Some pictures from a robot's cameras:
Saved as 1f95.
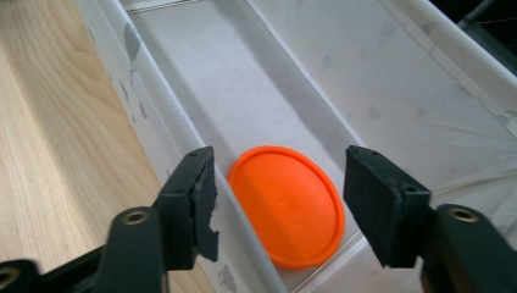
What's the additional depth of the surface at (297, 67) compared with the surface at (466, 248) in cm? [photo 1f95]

about 37.7 cm

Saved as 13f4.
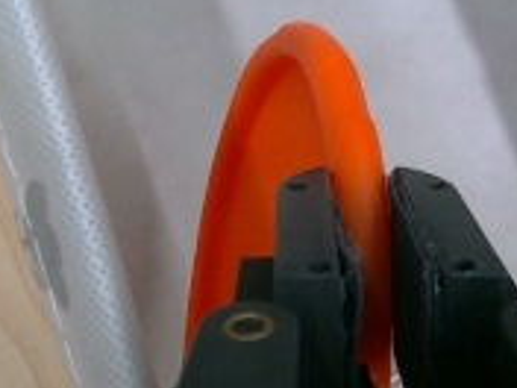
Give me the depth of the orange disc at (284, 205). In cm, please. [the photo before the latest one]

about 31.6 cm

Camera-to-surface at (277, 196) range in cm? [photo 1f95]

about 31.9 cm

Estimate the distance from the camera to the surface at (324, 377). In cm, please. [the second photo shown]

about 7.8 cm

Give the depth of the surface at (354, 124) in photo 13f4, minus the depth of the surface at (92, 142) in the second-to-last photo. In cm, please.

-18.7 cm

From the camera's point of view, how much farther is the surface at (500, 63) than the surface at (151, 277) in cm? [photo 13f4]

about 4.4 cm

